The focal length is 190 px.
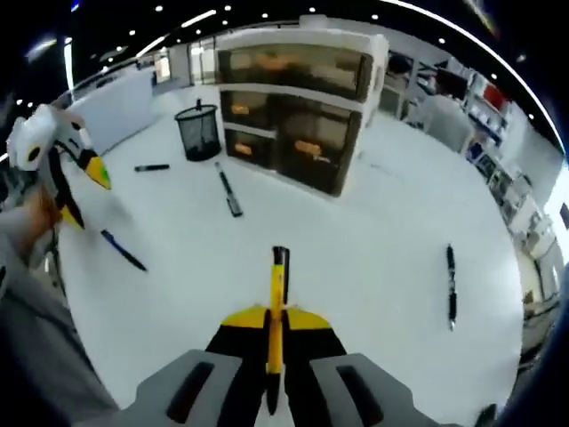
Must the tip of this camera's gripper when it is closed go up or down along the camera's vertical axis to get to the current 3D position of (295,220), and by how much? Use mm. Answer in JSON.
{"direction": "up", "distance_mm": 56}

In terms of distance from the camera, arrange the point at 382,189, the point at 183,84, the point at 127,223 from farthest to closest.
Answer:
the point at 183,84 → the point at 382,189 → the point at 127,223

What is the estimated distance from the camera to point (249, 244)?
0.222 meters

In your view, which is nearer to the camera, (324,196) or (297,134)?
(297,134)

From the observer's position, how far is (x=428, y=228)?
0.243m

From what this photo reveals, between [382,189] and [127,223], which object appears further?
[382,189]

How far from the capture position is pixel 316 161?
10.35 inches

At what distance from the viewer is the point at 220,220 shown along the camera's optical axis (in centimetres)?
24.5

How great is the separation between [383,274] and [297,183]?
0.618ft

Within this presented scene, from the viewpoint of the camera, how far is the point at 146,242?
0.215m

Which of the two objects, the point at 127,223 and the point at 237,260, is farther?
the point at 127,223

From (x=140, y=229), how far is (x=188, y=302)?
5.86 inches

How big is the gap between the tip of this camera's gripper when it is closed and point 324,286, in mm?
72

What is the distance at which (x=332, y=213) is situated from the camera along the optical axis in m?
0.257

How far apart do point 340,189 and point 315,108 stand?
124 mm

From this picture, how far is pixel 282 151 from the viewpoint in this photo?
11.20 inches

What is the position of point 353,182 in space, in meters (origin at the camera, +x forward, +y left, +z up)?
(0.309, -0.131, 0.066)

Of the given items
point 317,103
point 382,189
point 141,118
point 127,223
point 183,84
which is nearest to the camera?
point 317,103

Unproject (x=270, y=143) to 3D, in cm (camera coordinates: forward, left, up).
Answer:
(28.5, 1.3, 12.3)

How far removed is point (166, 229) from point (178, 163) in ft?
0.608

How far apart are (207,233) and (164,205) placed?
0.107 m

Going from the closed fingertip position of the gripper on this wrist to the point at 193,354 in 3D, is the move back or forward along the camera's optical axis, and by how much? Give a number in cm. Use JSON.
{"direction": "back", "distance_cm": 7.6}

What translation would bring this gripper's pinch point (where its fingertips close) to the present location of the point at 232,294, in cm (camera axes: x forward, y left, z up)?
(5.2, 5.9, -2.0)

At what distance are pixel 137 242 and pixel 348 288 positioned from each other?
0.924ft

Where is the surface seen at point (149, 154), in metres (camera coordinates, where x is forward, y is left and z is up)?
(0.387, 0.337, 0.173)

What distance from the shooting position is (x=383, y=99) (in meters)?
1.354

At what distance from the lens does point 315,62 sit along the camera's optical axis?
6.38 inches
